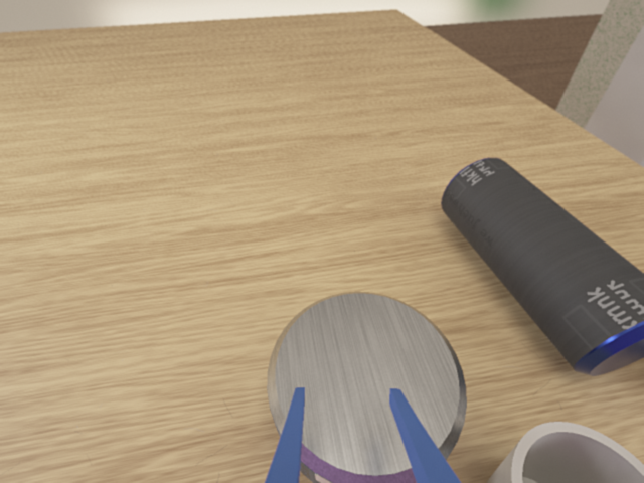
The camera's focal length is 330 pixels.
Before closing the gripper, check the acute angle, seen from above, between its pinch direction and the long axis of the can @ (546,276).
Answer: 74°
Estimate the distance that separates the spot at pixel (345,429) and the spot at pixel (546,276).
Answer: 12 cm
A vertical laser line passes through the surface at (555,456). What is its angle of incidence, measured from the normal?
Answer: 84°
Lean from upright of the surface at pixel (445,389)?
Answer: 90°
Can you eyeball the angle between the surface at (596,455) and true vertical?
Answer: 6°
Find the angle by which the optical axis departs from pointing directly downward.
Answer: 45°
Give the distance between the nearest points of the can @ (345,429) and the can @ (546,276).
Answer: 6 cm
